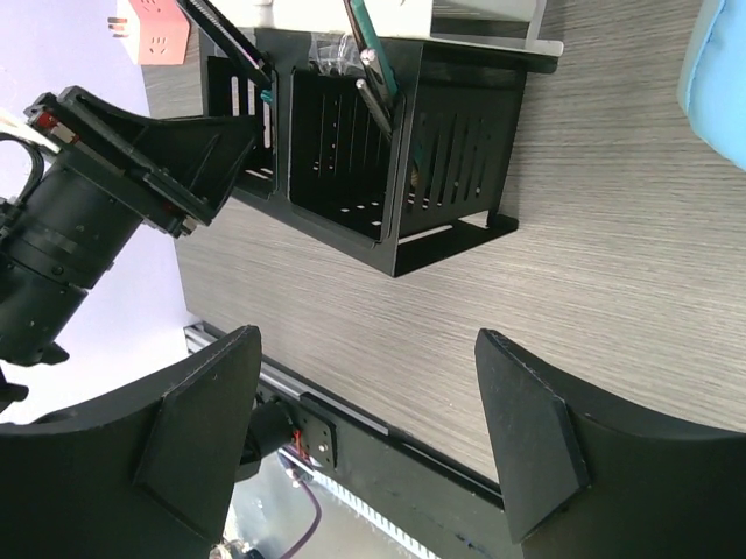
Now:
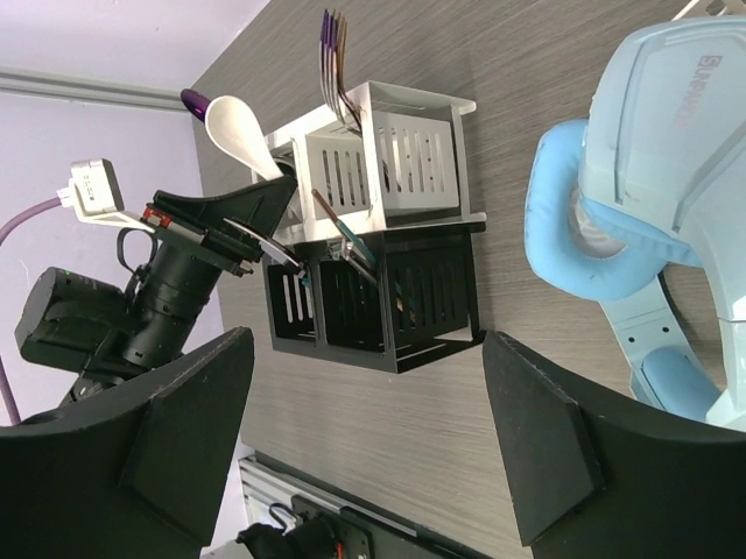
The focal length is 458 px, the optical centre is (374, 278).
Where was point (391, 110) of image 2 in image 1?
out of view
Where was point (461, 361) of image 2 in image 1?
[481, 250]
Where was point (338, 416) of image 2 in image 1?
[304, 297]
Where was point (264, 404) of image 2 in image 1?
[211, 271]
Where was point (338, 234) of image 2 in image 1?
[339, 29]
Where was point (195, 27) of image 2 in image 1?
out of view
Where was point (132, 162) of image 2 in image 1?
out of view
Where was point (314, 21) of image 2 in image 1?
out of view
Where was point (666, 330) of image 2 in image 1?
out of view
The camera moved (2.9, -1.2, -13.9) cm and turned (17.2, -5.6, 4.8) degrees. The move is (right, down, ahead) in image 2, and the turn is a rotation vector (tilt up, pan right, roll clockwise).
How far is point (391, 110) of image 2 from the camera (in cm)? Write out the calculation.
In image 1: out of view, so can't triangulate
Depth ~ 36.7 cm
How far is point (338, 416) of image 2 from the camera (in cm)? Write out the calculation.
In image 1: (304, 297)
Lens distortion: small
Without the rotation = (304, 297) rotated by (-17.2, 5.6, -4.8) degrees = (355, 444)
Shift in y = 444 - 416 = 28 px
Pixels from centre = 444 - 278 = 166 px
Depth = (focal length * move down - pixels from centre * move ahead) / shift = (458 * (-1.2) - 166 * (-13.9)) / 28 = (-549.6 - (-2307.4)) / 28 = 1757.8 / 28 = 62.8 cm
